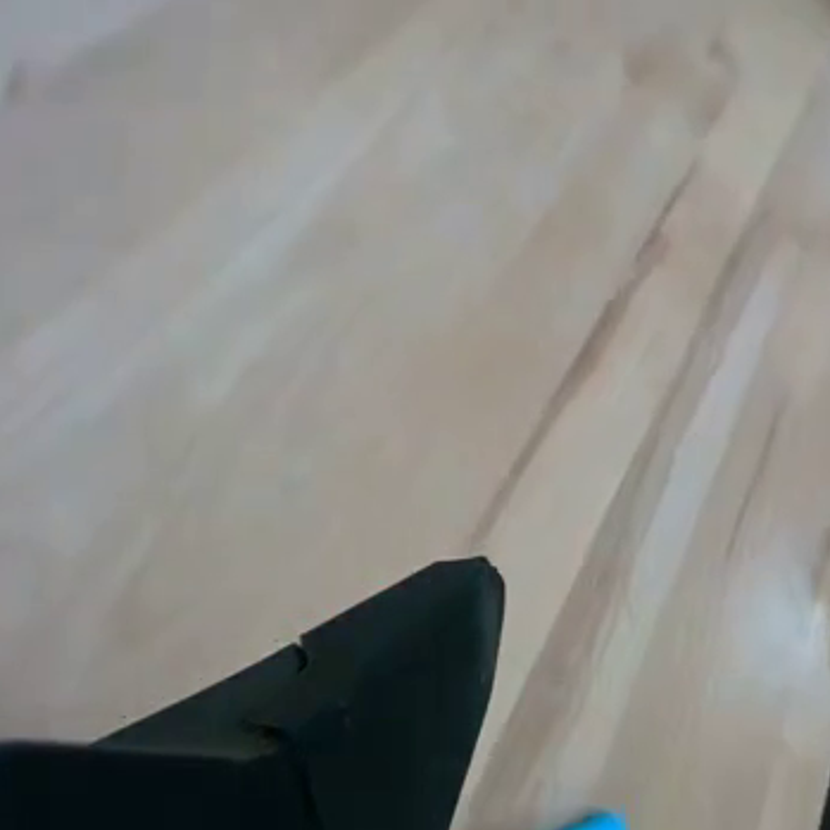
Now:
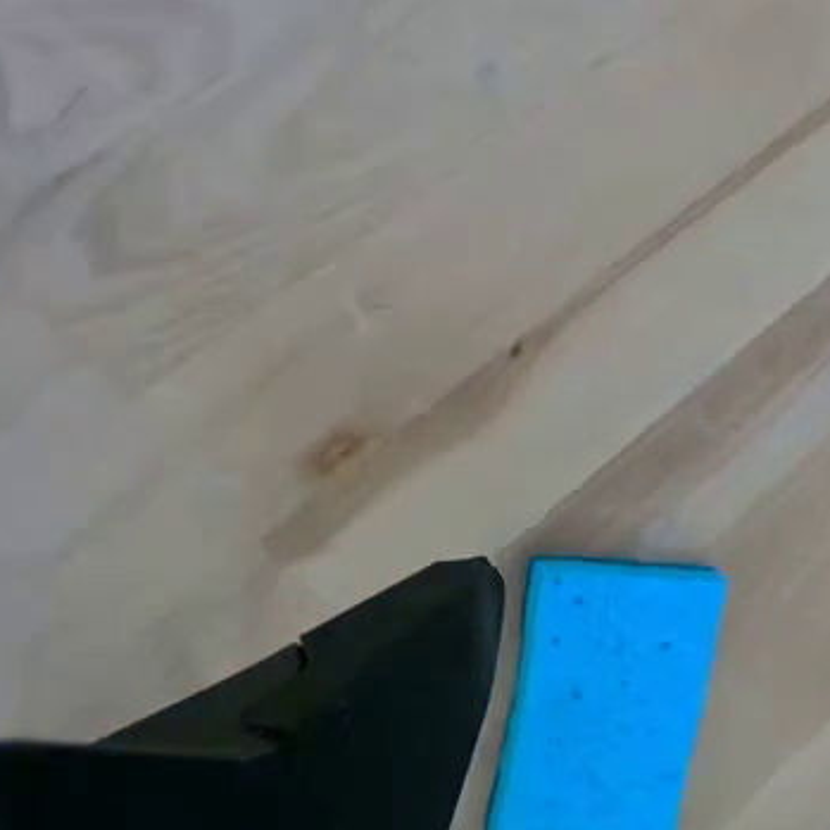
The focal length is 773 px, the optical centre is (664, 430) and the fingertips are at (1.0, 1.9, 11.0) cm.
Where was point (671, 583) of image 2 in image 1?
out of view
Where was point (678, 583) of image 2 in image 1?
out of view
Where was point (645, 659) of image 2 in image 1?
out of view
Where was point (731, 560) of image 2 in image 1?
[614, 795]
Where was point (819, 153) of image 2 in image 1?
[557, 446]
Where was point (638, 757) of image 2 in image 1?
out of view
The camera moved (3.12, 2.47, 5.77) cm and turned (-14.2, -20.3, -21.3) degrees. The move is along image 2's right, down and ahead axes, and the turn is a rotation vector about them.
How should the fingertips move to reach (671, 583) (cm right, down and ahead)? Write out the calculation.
In image 1: out of view, so can't triangulate
Depth ≈ 24.6 cm
Right of the camera = (x - centre x) · depth / focal length = (671 - 664) · 24.6 / 773 = 0.2 cm
Down from the camera = (y - centre y) · depth / focal length = (583 - 430) · 24.6 / 773 = 4.9 cm
From the fingertips = (right, down, depth) - fingertips = (0.2, 4.9, 24.6) - (1.0, 1.9, 11.0) = (-0.8, 3.0, 13.6) cm
If I closed now, would that point be between the fingertips? no
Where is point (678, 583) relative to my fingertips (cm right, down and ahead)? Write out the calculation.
In image 1: out of view, so can't triangulate
Depth ≈ 24.7 cm
Right of the camera = (x - centre x) · depth / focal length = (678 - 664) · 24.7 / 773 = 0.4 cm
Down from the camera = (y - centre y) · depth / focal length = (583 - 430) · 24.7 / 773 = 4.9 cm
From the fingertips = (right, down, depth) - fingertips = (0.4, 4.9, 24.7) - (1.0, 1.9, 11.0) = (-0.6, 3.0, 13.7) cm
If I closed now, would that point be between the fingertips? no
